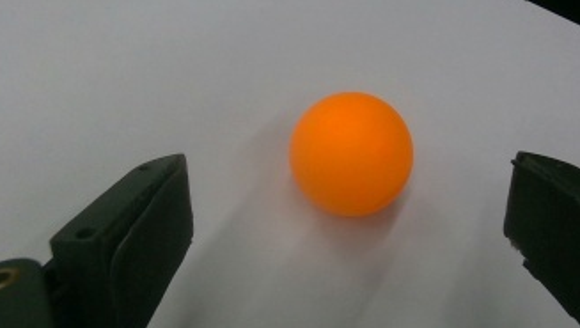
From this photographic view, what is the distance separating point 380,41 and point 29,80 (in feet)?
0.504

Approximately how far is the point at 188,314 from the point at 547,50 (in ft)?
0.729

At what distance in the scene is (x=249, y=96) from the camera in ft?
0.524

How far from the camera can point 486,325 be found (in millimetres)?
119

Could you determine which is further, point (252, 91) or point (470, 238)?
point (252, 91)

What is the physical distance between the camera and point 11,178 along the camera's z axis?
129 mm

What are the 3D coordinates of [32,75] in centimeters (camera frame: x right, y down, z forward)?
(-10.0, -3.5, 15.3)

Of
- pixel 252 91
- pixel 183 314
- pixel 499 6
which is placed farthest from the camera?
pixel 499 6

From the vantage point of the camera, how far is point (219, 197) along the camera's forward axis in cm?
13.3

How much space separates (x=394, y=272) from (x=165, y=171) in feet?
0.269

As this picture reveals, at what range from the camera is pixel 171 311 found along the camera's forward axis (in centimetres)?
11.2

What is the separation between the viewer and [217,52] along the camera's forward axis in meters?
0.172

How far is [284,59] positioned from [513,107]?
11.0 cm

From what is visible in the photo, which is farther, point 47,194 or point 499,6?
point 499,6

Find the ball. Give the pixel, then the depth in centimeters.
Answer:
[352, 153], 10.9 centimeters

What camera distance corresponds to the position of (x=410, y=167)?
117 millimetres

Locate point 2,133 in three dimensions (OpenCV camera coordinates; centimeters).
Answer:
(-9.9, -1.1, 13.7)

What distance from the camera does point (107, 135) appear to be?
14.2 cm
